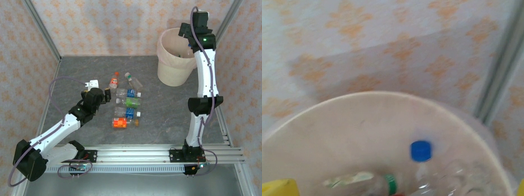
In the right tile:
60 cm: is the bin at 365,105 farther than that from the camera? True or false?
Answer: False.
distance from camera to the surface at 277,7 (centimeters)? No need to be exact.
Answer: 26 cm.
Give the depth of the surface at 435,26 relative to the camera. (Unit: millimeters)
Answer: 339 mm.
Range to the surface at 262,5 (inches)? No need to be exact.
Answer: 10 in.
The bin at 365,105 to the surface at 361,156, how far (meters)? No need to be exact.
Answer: 0.11 m.
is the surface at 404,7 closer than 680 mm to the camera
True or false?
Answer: True.
